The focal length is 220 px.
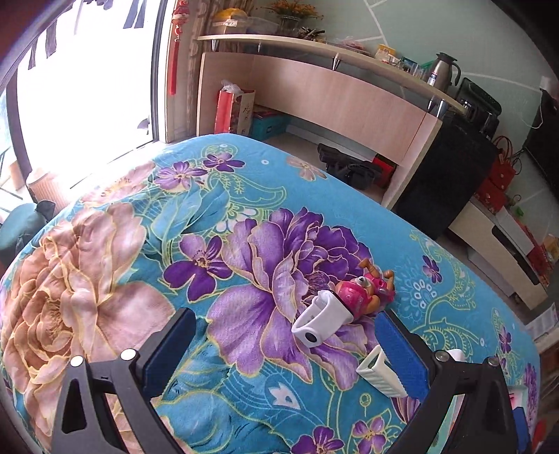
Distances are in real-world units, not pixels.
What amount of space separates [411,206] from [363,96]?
0.714 meters

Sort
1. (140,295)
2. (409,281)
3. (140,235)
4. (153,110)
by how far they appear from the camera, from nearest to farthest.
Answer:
(140,295) < (140,235) < (409,281) < (153,110)

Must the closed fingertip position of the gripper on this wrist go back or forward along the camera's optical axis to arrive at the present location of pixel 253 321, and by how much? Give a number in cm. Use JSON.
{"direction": "forward", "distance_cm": 5.1}

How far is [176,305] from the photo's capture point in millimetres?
170

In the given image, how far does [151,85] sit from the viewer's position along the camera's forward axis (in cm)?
88.5

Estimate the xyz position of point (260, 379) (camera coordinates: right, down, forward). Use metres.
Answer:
(-0.019, 0.107, 0.149)

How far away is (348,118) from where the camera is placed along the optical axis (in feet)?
3.638

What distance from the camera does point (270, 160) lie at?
1.165 feet

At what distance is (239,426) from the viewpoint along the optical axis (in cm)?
11.8

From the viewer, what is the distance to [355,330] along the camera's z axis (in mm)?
197

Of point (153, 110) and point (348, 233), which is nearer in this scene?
point (348, 233)

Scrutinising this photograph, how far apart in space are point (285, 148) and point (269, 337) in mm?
1378

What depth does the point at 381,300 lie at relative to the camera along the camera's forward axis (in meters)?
0.209

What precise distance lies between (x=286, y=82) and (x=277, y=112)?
0.837ft

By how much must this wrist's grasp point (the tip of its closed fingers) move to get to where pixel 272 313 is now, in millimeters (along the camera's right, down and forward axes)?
(-10, 26, 60)

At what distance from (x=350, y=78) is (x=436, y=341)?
1.342 m

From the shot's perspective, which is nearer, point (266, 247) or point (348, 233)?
point (266, 247)

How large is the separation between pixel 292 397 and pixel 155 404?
0.366 ft

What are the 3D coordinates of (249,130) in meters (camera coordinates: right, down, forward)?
(-0.231, -0.787, 1.293)

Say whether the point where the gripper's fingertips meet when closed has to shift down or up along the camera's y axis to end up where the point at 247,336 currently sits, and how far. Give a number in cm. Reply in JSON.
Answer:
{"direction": "down", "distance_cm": 4.3}

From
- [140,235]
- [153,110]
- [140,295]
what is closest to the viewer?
[140,295]

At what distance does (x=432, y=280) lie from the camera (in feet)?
0.835

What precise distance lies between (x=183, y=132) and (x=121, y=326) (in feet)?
4.829

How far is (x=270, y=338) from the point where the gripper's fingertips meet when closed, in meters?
0.063

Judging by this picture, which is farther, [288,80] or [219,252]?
[288,80]

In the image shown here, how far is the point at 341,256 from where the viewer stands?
253mm

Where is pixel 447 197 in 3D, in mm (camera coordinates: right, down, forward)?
(910, -274, 913)
